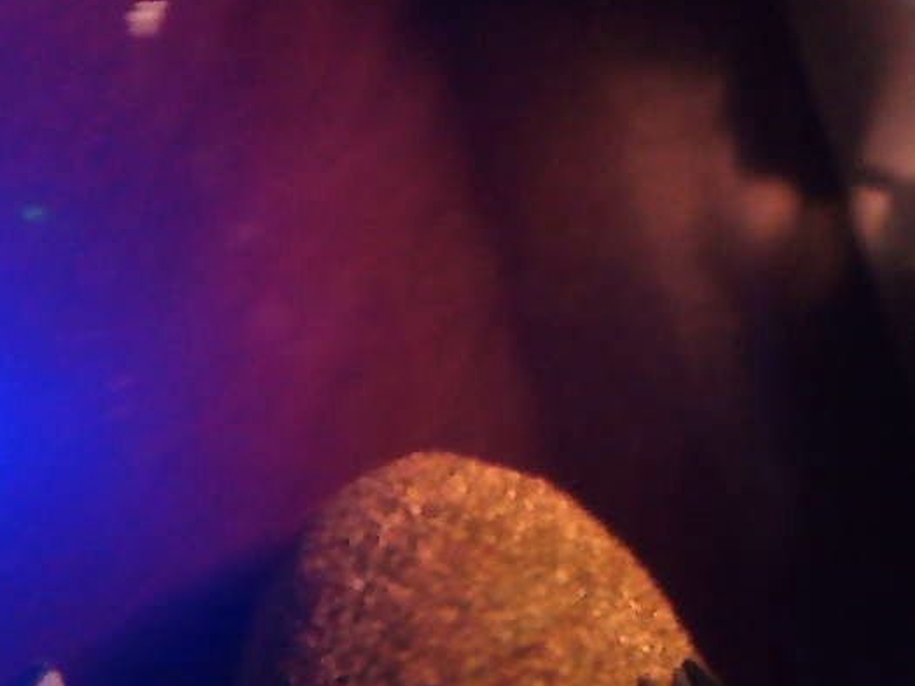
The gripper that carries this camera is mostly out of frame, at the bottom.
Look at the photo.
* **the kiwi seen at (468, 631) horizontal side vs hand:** Right.
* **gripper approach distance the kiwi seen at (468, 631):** 6 mm.
